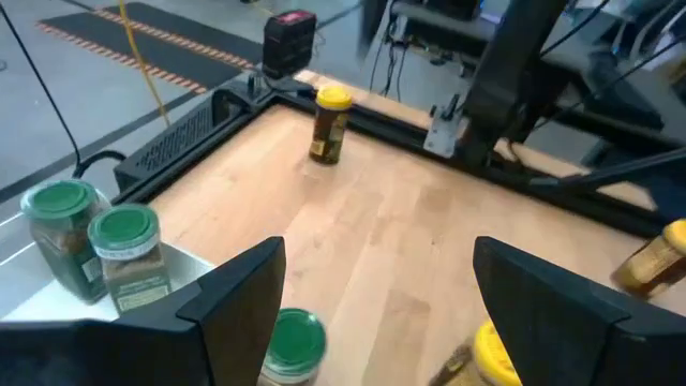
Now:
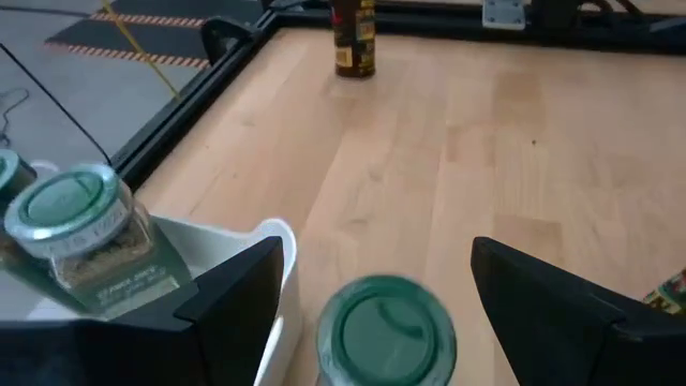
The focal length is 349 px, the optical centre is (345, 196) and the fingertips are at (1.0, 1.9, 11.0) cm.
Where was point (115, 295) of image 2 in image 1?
[127, 290]
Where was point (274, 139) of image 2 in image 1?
[251, 197]
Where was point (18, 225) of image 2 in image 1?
[96, 234]
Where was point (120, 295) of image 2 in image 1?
[130, 290]
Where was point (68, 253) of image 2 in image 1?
[118, 258]
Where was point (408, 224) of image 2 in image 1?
[331, 283]
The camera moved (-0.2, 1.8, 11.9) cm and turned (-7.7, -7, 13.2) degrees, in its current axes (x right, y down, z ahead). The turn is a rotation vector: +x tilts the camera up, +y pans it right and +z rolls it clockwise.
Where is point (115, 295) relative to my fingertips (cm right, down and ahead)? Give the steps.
Match in image 1: (127, 290)
Lens distortion: small
Corrected for the turn = (127, 290) rotated by (7.7, 7, -13.2) degrees = (207, 275)
Parallax in x = 207 - 115 = 92 px
Pixels from centre = 207 - 345 = -138 px
Depth = (focal length × move right - pixels from centre × move ahead) / parallax = (349 × (-0.2) - (-138) × 11.9) / 92 = (-69.8 - (-1642.2)) / 92 = 1572.4 / 92 = 17.1 cm
Right of the camera ≈ -11.5 cm
Down from the camera ≈ 4.9 cm
From the fingertips = (right, down, depth) - fingertips = (-11.5, 4.9, 17.1) - (1.0, 1.9, 11.0) = (-12.5, 3.0, 6.1) cm
Would the fingertips close on that exact spot? no
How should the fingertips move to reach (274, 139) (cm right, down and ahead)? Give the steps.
Match in image 1: (251, 197)
Lens distortion: small
Corrected for the turn = (251, 197) rotated by (7.7, 7, -13.2) degrees = (292, 167)
Parallax in y = 167 - 139 = 28 px
Pixels from centre = 167 - 196 = -29 px
Depth = (focal length × move down - pixels from centre × move ahead) / parallax = (349 × 1.8 - (-29) × 11.9) / 28 = (628.2 - (-345.1)) / 28 = 973.3 / 28 = 34.8 cm
Right of the camera = (x - centre x) × depth / focal length = (274 - 345) × 34.8 / 349 = -7.1 cm
Down from the camera = (y - centre y) × depth / focal length = (139 - 196) × 34.8 / 349 = -5.7 cm
From the fingertips = (right, down, depth) - fingertips = (-7.1, -5.7, 34.8) - (1.0, 1.9, 11.0) = (-8.1, -7.6, 23.8) cm
Would the fingertips close on that exact spot? no
